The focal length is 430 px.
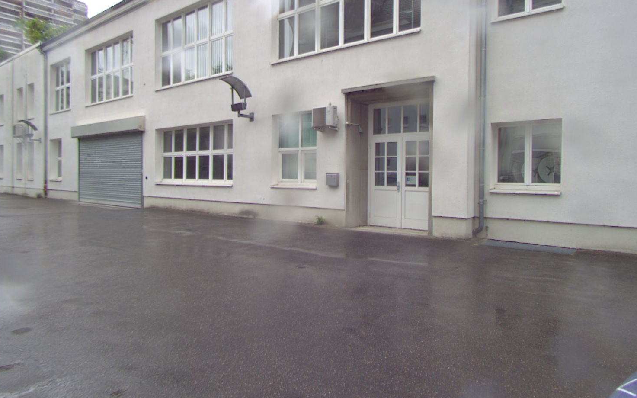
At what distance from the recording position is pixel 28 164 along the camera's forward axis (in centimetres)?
2567

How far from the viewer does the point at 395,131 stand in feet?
44.7

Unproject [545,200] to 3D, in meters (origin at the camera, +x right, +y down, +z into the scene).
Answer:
(4.62, 0.03, 9.16)

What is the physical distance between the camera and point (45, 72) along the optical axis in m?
23.6

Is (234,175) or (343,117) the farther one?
(234,175)

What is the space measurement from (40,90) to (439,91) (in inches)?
944

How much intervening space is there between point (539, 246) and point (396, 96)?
4606 mm

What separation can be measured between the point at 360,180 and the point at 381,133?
133cm

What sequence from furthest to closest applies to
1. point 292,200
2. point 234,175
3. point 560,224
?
point 234,175 → point 292,200 → point 560,224

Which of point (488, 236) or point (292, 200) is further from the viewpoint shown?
point (292, 200)

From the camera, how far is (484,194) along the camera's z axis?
9.76 m

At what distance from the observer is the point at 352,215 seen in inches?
452

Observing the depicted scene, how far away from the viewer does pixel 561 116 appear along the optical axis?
8964 millimetres

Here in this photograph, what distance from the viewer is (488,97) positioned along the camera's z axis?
9.70 metres

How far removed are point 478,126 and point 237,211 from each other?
7806 mm

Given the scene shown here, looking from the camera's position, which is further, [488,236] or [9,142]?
[9,142]

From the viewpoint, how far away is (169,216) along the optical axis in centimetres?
1386

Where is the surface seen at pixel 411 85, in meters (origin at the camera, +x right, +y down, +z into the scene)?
(2.19, -2.61, 10.25)

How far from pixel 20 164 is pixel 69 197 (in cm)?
824

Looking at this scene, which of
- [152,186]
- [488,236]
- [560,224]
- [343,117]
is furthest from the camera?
[152,186]

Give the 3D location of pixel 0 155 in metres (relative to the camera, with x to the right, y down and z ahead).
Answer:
(-22.98, -2.96, 29.29)

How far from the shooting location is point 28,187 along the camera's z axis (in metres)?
25.5

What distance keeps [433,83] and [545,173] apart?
3100 millimetres
